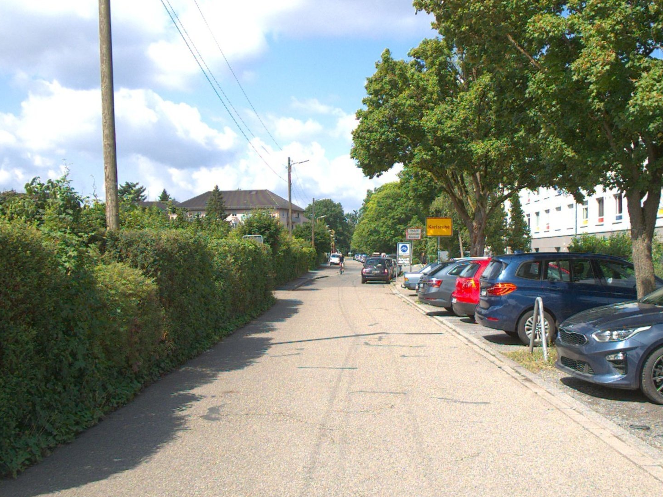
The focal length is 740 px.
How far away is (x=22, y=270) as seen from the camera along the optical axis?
18.2 ft

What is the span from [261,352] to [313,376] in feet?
8.51

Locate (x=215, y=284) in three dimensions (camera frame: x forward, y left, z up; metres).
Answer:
(13.81, 2.16, -0.64)

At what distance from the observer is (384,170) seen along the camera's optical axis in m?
25.6

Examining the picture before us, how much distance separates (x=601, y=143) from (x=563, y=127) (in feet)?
1.93

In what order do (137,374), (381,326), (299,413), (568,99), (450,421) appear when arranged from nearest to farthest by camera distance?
(450,421) → (299,413) → (137,374) → (568,99) → (381,326)

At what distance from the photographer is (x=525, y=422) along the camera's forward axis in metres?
6.84

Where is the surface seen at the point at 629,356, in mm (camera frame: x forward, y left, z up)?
(7861, -3222, -1118)

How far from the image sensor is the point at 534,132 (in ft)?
41.1

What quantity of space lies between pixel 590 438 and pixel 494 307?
690 cm

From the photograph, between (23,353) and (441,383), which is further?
(441,383)

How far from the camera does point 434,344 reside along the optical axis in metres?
13.3

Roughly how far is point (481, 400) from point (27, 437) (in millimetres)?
4581

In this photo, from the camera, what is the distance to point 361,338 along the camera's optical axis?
14.2 m

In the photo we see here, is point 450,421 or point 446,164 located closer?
point 450,421

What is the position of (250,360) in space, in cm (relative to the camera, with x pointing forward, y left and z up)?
(1114, 122, -161)

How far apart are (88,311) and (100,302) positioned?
549 millimetres

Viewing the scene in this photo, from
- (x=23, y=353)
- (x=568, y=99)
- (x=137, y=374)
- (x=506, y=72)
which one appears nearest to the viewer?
(x=23, y=353)

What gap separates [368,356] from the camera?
38.0 feet

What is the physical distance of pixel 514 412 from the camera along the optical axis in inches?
291

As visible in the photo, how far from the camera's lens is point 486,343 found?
13493 millimetres

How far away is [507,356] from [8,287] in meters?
8.06
